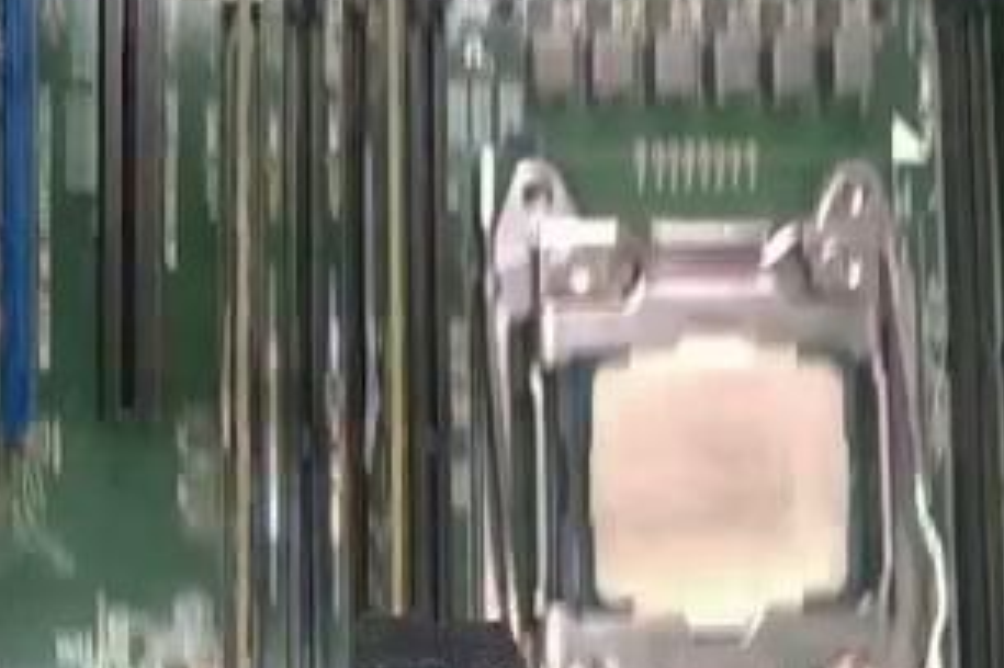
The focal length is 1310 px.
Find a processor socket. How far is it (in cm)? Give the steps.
Location: (709, 422)
Edges: (492, 468), (923, 468)
Apparent size = 923 − 492 = 431 px
Real size ≈ 7.4 cm
Depth = focal length × real size / apparent size = 1310 × 7.4 / 431 = 22.5 cm
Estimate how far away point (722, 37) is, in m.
0.22
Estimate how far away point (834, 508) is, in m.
0.21
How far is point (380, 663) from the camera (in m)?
0.15
